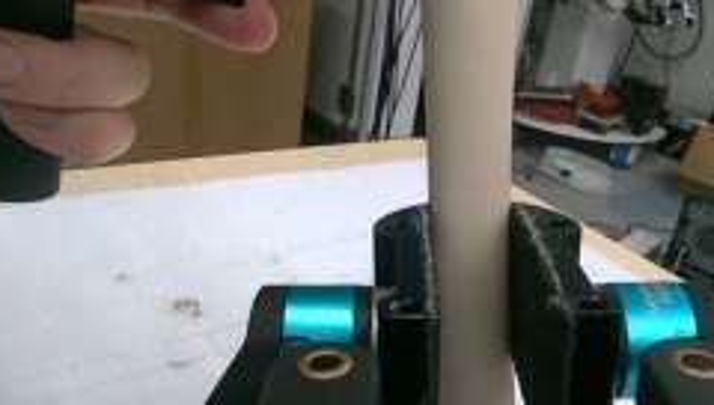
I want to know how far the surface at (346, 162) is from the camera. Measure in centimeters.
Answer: The surface at (346, 162) sits 68 centimeters from the camera.
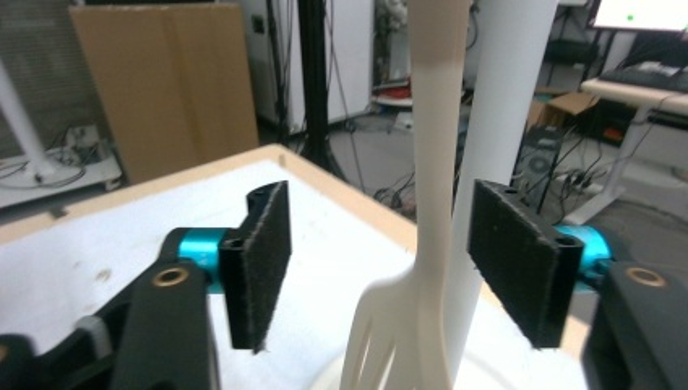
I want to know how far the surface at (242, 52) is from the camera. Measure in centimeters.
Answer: The surface at (242, 52) sits 194 centimeters from the camera.
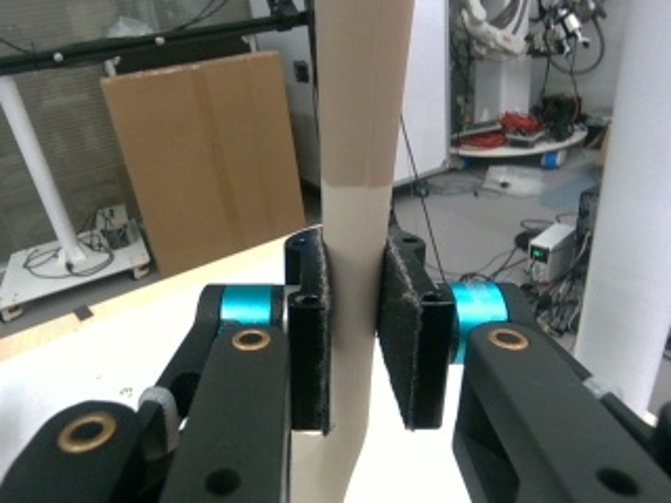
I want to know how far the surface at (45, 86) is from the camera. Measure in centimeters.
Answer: The surface at (45, 86) sits 218 centimeters from the camera.
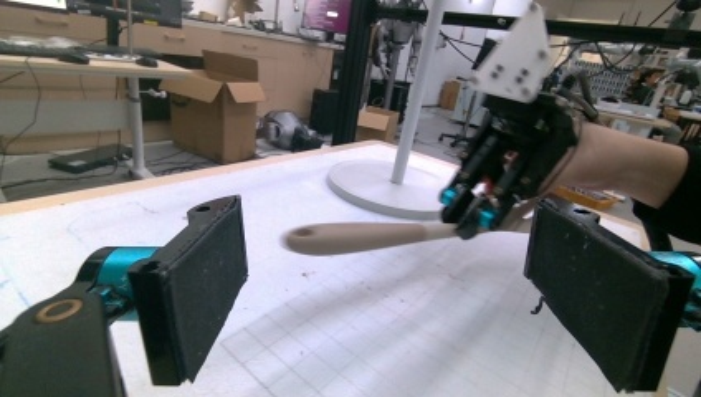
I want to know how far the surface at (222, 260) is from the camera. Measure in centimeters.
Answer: The surface at (222, 260) sits 8 centimeters from the camera.
